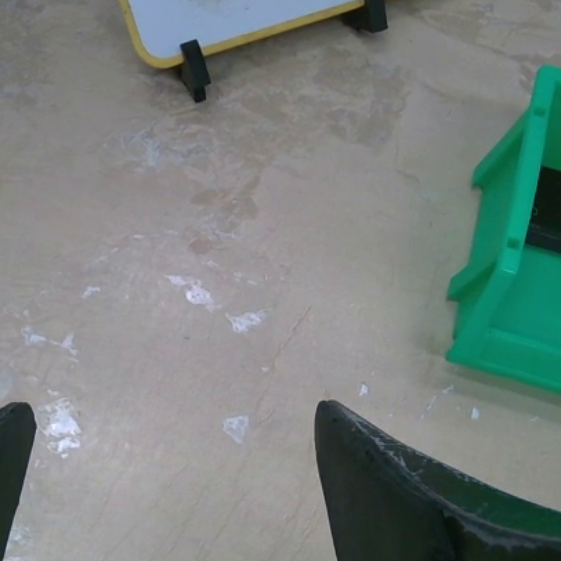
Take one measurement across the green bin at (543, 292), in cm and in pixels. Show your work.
Real span ≈ 19.0 cm
Edges: (542, 68), (542, 386)
Apparent span = 386 - 68 = 318 px
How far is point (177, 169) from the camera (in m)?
0.393
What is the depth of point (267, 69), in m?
0.417
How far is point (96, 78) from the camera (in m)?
0.418
